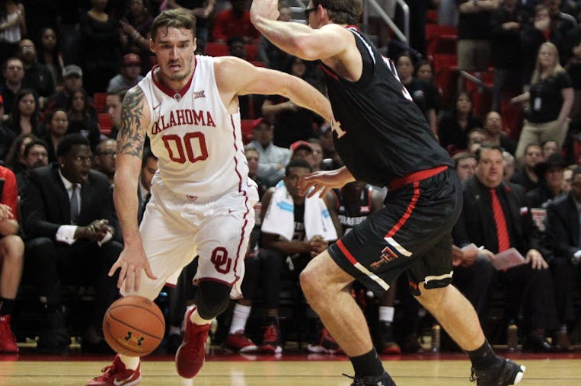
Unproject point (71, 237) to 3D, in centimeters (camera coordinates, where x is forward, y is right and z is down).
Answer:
(1683, -173, 35)

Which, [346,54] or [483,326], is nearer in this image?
[346,54]

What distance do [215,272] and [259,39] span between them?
1546 cm

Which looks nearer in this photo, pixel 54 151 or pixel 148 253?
pixel 148 253

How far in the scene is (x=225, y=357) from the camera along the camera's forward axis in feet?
54.2

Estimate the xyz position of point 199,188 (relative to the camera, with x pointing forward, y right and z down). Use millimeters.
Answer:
(11536, -493, -25)

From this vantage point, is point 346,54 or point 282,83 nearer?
point 346,54

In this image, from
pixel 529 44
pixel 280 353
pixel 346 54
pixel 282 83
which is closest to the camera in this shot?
pixel 346 54

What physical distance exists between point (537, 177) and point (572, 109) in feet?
16.6

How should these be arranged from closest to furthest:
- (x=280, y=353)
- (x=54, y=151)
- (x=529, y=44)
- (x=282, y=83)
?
1. (x=282, y=83)
2. (x=280, y=353)
3. (x=54, y=151)
4. (x=529, y=44)

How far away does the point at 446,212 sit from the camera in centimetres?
993

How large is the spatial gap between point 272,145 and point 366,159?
11855 millimetres

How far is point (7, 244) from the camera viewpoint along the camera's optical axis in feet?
54.4

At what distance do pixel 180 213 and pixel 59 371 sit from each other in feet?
8.55

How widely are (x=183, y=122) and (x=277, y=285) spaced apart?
650 cm

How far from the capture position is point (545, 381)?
513 inches

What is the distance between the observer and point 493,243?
1834 centimetres

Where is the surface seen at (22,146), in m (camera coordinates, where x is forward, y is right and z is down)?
(19.02, -2.38, -0.41)

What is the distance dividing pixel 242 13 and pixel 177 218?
1560 centimetres

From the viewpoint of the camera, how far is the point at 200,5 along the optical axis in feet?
88.0

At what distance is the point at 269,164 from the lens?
21140 millimetres

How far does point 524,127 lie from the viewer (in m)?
25.9

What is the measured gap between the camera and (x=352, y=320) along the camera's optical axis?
9673 mm
